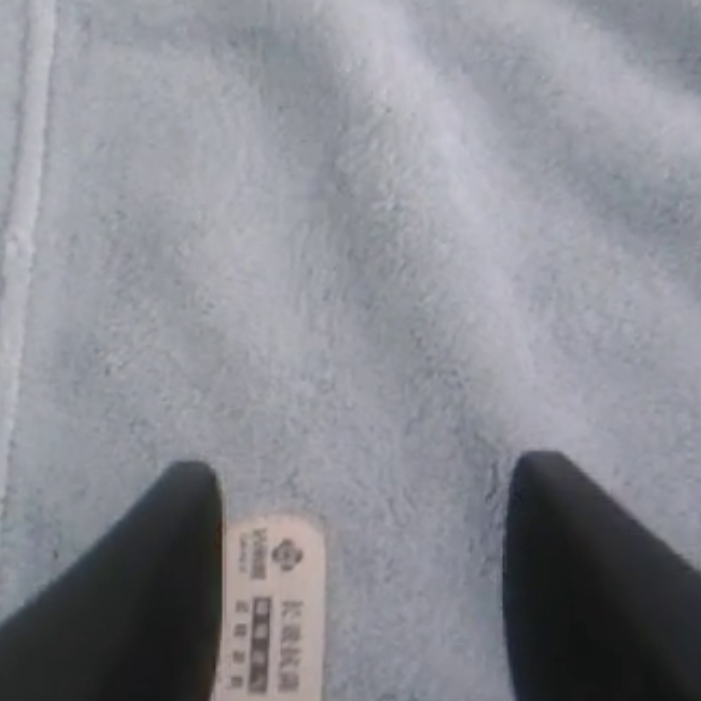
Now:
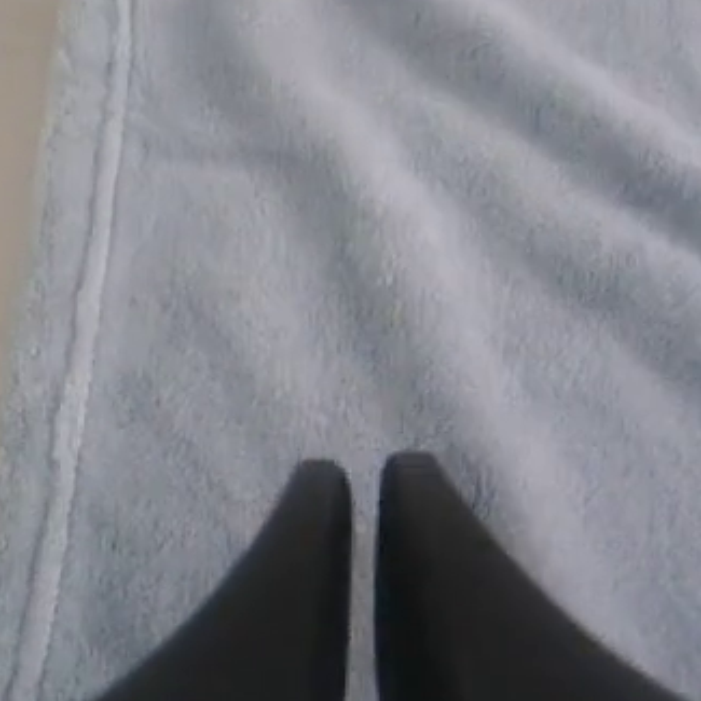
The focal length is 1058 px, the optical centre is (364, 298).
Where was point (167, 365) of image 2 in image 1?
[117, 321]
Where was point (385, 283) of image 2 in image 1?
[383, 210]
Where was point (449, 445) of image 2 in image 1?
[461, 420]
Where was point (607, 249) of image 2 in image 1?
[665, 155]
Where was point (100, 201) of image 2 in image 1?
[27, 104]
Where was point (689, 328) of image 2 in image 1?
out of view
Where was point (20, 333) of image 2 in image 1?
out of view
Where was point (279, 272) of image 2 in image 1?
[252, 197]
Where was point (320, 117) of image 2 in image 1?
out of view
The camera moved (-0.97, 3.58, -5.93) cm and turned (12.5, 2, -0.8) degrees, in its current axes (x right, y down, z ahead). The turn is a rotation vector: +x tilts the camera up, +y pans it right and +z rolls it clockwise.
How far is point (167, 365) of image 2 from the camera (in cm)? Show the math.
In image 1: (117, 321)
Lens distortion: small
Without the rotation = (117, 321) rotated by (-12.5, -2, 0.8) degrees = (68, 554)
Disparity in y = 554 − 365 = 189 px
Pixels from centre = 554 − 298 = 256 px
Depth = (focal length × move down − pixels from centre × move ahead) ÷ disparity = (1058 × 3.58 − 256 × (-5.93)) ÷ 189 = (3787.64 − (-1518.08)) ÷ 189 = 5305.72 ÷ 189 = 28.1 cm
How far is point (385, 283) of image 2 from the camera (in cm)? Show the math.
In image 1: (383, 210)
Lens distortion: small
Without the rotation = (383, 210) rotated by (-12.5, -2, 0.8) degrees = (346, 442)
Disparity in y = 442 − 283 = 159 px
Pixels from centre = 442 − 298 = 144 px
Depth = (focal length × move down − pixels from centre × move ahead) ÷ disparity = (1058 × 3.58 − 144 × (-5.93)) ÷ 159 = (3787.64 − (-853.92)) ÷ 159 = 4641.56 ÷ 159 = 29.2 cm
